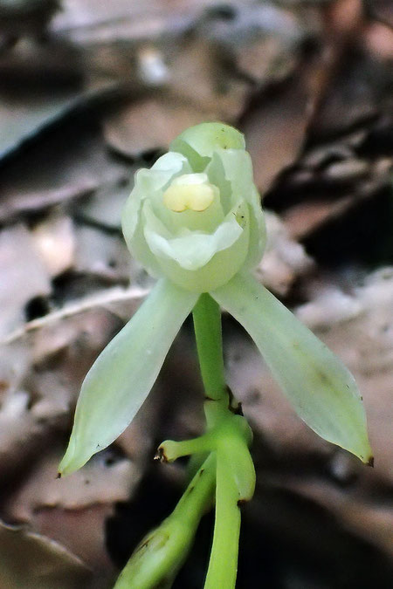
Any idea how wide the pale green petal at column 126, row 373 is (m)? Approx. 0.004 m
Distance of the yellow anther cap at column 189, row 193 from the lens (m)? Approx. 0.070 m
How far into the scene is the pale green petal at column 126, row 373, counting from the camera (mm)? Approx. 73 mm
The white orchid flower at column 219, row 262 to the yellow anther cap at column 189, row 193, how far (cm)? Approx. 0.6 cm
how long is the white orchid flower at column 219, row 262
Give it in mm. Approx. 25 mm
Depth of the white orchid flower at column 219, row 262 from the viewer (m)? Approx. 0.072 m
